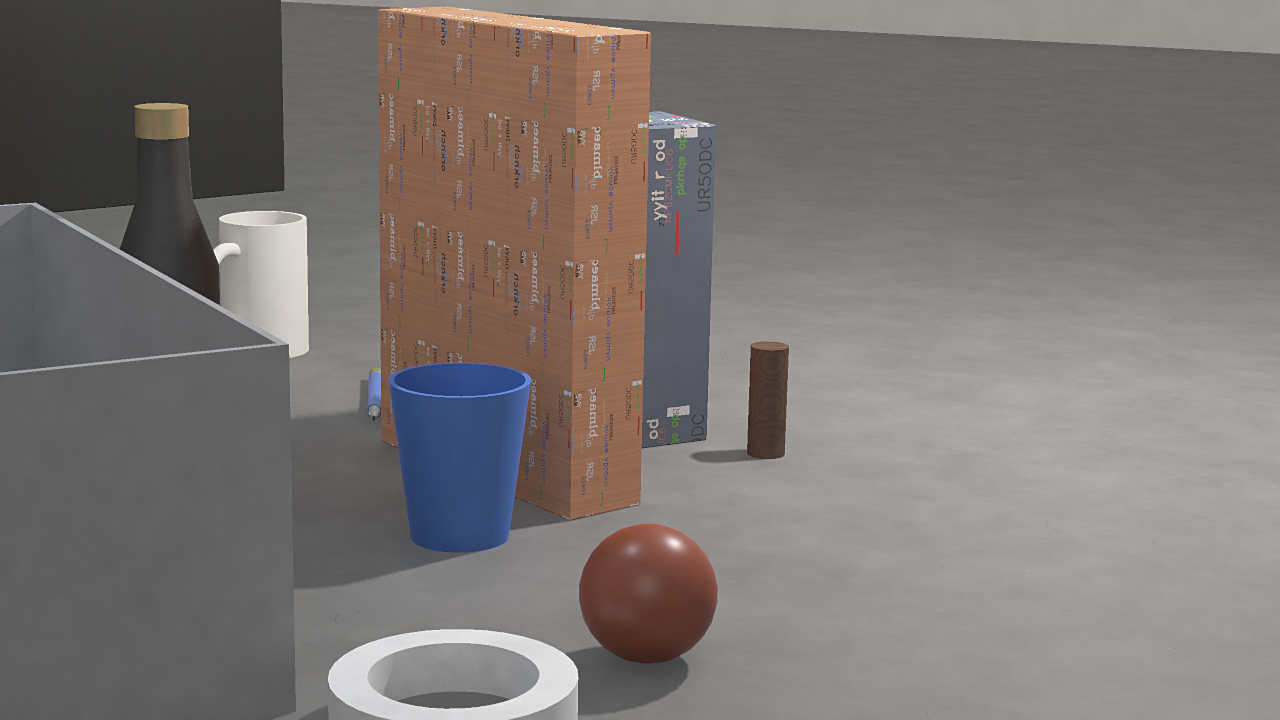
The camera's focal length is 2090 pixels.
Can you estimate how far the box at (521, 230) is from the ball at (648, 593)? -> around 0.31 meters
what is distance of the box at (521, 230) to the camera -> around 1.21 meters
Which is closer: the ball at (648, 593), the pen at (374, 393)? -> the ball
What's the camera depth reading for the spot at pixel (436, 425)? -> around 1.13 meters
